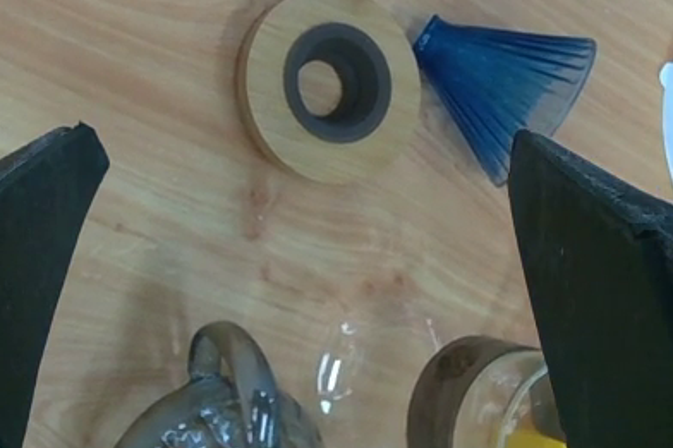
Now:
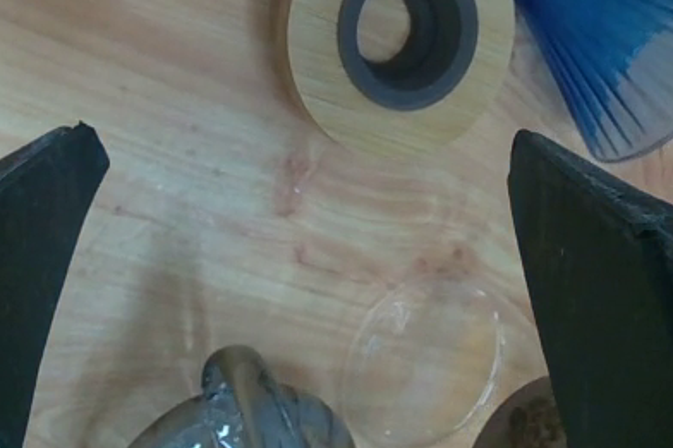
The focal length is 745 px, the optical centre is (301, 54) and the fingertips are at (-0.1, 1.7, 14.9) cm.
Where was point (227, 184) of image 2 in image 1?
[203, 210]
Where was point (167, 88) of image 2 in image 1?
[156, 130]
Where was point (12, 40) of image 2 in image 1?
[41, 90]
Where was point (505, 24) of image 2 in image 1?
[412, 80]
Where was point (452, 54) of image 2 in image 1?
[373, 101]
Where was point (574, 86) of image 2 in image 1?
[475, 133]
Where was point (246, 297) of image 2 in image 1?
[222, 309]
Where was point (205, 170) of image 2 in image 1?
[185, 198]
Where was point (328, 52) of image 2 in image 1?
[277, 96]
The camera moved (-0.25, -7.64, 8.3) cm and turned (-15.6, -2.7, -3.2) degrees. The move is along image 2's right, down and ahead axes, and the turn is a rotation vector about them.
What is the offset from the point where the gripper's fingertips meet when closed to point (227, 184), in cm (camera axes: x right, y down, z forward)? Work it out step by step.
In image 1: (203, 210)
Lens distortion: small
Without the rotation = (203, 210) rotated by (15.6, 2.7, 3.2) degrees = (237, 0)
Disparity in y = 0 - 184 = -184 px
Pixels from centre = 0 - 54 = -54 px
Depth = (focal length * move down - pixels from centre * move ahead) / disparity = (745 * (-7.64) - (-54) * 8.3) / (-184) = (-5691.8 - (-448.2)) / (-184) = -5243.6 / (-184) = 28.5 cm
Right of the camera = (x - centre x) * depth / focal length = (227 - 301) * 28.5 / 745 = -2.8 cm
Down from the camera = (y - centre y) * depth / focal length = (184 - 54) * 28.5 / 745 = 5.0 cm
From the fingertips = (right, down, depth) - fingertips = (-2.8, 5.0, 28.5) - (-0.1, 1.7, 14.9) = (-2.7, 3.3, 13.6) cm
Between the fingers? no
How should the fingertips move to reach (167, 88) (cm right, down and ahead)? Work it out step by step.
In image 1: (156, 130)
Lens distortion: small
Without the rotation = (156, 130) rotated by (15.6, 2.7, 3.2) degrees = (193, -81)
Disparity in y = -81 - 88 = -169 px
Pixels from centre = -81 - 54 = -135 px
Depth = (focal length * move down - pixels from centre * move ahead) / disparity = (745 * (-7.64) - (-135) * 8.3) / (-169) = (-5691.8 - (-1120.5)) / (-169) = -4571.3 / (-169) = 27.0 cm
Right of the camera = (x - centre x) * depth / focal length = (167 - 301) * 27.0 / 745 = -4.9 cm
Down from the camera = (y - centre y) * depth / focal length = (88 - 54) * 27.0 / 745 = 1.2 cm
From the fingertips = (right, down, depth) - fingertips = (-4.9, 1.2, 27.0) - (-0.1, 1.7, 14.9) = (-4.8, -0.5, 12.1) cm
Between the fingers? no
